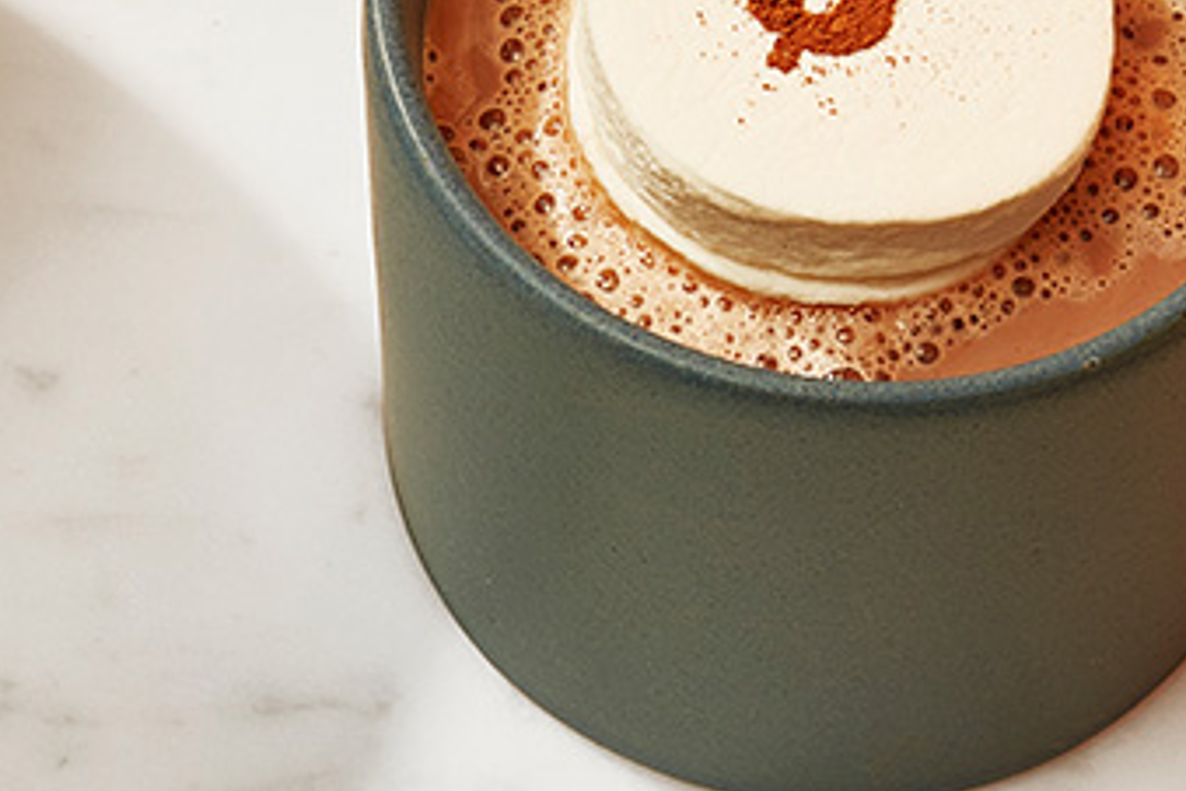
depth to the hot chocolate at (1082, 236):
45 centimetres
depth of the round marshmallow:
44 centimetres
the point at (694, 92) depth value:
44 centimetres
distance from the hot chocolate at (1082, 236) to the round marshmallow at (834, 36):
3 centimetres
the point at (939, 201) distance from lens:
43 centimetres
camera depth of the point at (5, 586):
48 centimetres
